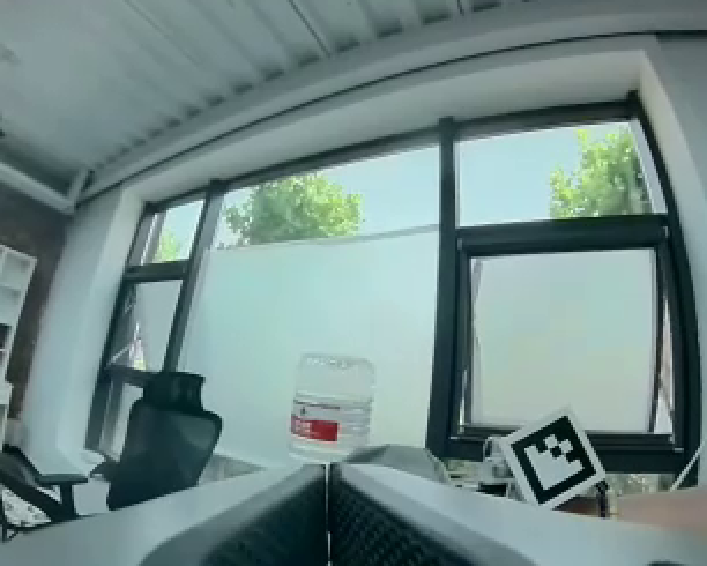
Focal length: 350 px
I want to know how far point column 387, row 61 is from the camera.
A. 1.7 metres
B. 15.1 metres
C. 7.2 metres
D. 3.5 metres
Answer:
A. 1.7 metres
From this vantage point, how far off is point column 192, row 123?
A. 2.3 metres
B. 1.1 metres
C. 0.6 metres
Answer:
A. 2.3 metres
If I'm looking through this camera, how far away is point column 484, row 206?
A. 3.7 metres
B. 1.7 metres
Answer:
B. 1.7 metres
